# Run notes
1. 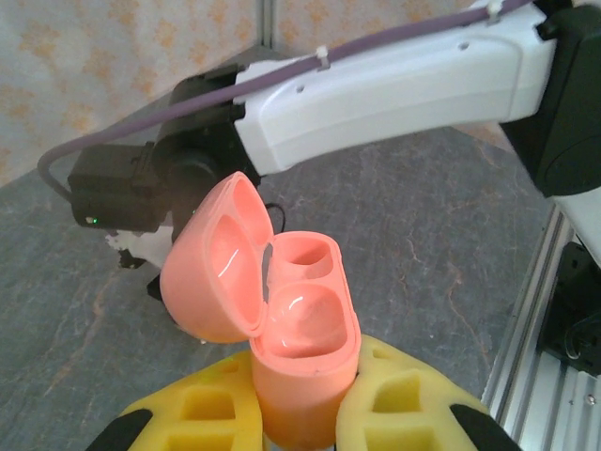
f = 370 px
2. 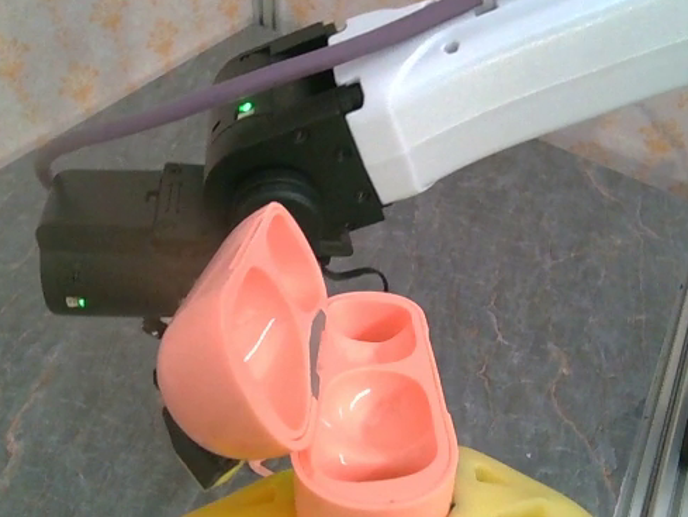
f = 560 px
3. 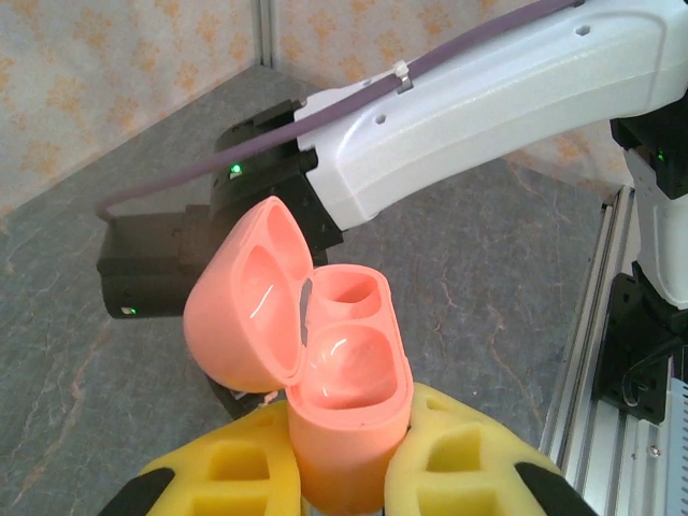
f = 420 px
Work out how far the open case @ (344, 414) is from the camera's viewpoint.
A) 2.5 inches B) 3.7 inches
A
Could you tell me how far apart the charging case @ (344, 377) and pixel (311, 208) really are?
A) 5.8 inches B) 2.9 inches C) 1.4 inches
A
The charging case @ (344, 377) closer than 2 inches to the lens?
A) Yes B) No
B
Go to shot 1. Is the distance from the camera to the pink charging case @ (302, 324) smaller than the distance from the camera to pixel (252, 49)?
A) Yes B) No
A
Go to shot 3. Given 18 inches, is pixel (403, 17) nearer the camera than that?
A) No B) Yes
A
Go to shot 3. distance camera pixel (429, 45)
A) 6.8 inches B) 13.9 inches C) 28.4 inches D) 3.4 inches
C
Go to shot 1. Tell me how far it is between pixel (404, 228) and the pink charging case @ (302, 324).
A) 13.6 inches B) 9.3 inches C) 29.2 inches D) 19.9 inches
D
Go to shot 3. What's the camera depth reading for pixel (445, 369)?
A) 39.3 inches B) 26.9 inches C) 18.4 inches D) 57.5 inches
C
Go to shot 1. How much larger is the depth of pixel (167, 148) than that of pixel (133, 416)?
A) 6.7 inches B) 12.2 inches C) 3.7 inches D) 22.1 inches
A
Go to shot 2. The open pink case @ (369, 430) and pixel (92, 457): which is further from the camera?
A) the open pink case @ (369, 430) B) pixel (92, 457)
B
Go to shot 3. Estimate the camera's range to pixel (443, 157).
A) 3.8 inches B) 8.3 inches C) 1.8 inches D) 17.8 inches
B
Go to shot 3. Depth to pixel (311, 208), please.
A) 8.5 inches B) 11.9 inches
A
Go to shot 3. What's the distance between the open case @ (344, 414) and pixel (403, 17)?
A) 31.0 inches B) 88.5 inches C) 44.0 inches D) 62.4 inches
A
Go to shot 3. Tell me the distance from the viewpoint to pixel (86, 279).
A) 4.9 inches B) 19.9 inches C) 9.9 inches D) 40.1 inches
B
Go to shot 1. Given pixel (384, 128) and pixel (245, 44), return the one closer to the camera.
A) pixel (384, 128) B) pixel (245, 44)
A
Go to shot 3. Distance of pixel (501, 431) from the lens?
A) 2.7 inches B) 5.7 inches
A
